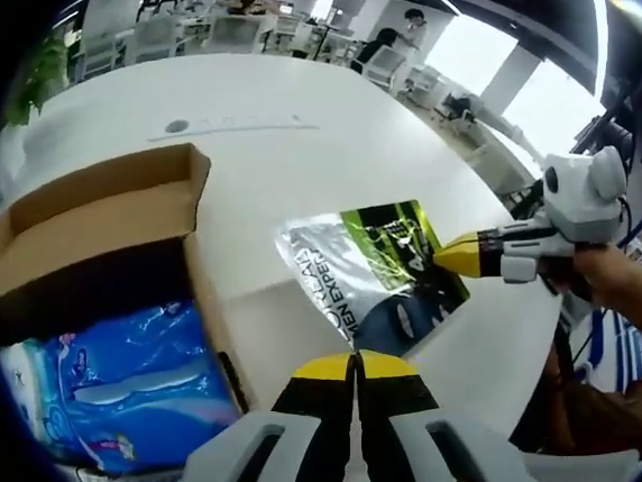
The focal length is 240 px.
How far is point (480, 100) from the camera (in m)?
3.393
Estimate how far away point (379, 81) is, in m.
2.445
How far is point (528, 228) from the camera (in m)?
0.183
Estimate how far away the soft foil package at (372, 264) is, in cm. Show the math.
Actual size ≈ 11.6 cm
Opposite edges: (339, 213), (420, 339)
Apparent size = √((420 - 339)² + (339 - 213)²) = 150 px
Distance from the camera = focal length · actual size / apparent size = 240 · 11.6 / 150 = 18.6 cm
